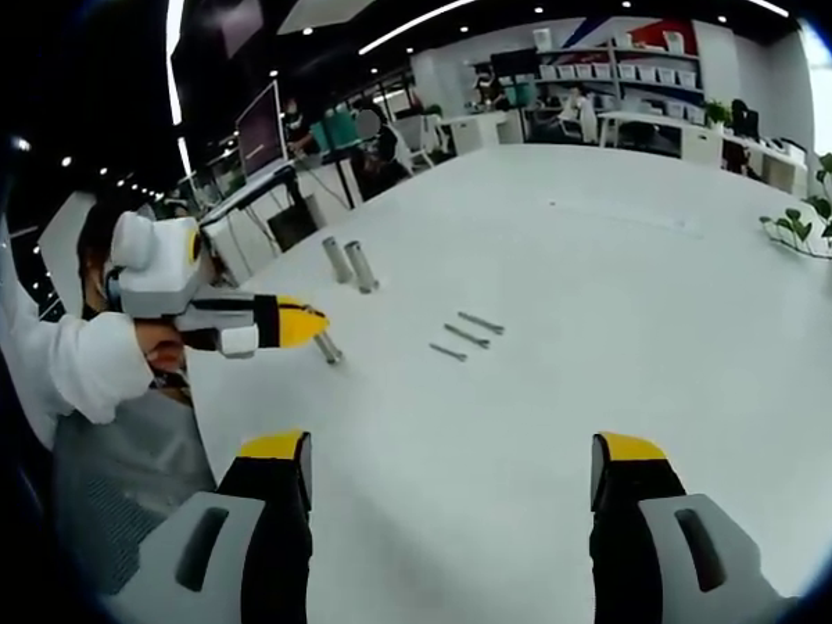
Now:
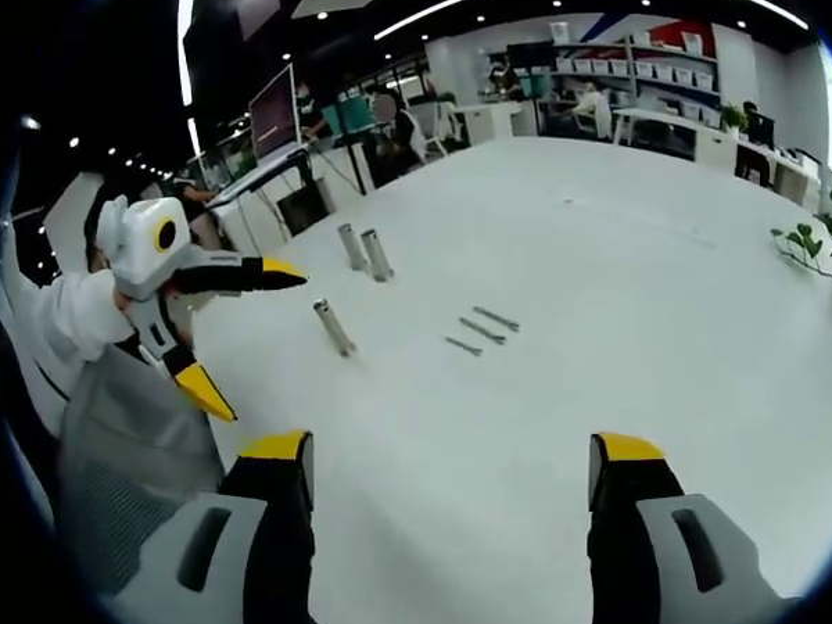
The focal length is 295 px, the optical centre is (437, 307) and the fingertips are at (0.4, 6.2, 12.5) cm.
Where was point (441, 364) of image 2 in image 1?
[429, 371]
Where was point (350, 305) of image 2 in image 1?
[337, 318]
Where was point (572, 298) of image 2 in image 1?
[558, 298]
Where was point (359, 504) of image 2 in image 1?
[358, 507]
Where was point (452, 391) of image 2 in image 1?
[439, 397]
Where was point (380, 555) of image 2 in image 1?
[380, 557]
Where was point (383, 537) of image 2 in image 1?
[380, 542]
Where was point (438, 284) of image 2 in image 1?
[424, 293]
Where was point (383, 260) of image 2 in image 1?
[367, 271]
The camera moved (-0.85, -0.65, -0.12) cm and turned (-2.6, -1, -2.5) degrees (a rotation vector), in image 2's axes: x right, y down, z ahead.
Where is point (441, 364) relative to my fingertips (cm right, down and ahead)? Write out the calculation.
In image 1: (429, 371)
Lens distortion: small
With the camera's turn undone = (429, 371) rotated by (2.6, 1, 2.5) degrees = (432, 357)
Shift in x = 432 − 441 = -9 px, too small to triangulate
Depth by eye ≈ 24.5 cm
Right of the camera = (x − centre x) × depth ÷ focal length = (441 − 437) × 24.5 ÷ 295 = 0.3 cm
Down from the camera = (y − centre y) × depth ÷ focal length = (364 − 307) × 24.5 ÷ 295 = 4.7 cm
Offset = (right, down, depth) − fingertips = (0.3, 4.7, 24.5) − (0.4, 6.2, 12.5) = (-0.1, -1.5, 12.0) cm
Between the fingers? no
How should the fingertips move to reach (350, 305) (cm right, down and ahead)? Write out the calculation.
In image 1: (337, 318)
Lens distortion: small
With the camera's turn undone = (337, 318) rotated by (2.6, 1, 2.5) degrees = (343, 300)
Shift in x = 343 − 350 = -7 px, too small to triangulate
Depth by eye ≈ 34.0 cm
Right of the camera ≈ -10.4 cm
Down from the camera ≈ -0.2 cm
Offset = (right, down, depth) − fingertips = (-10.4, -0.2, 34.0) − (0.4, 6.2, 12.5) = (-10.8, -6.4, 21.5) cm
Between the fingers? no
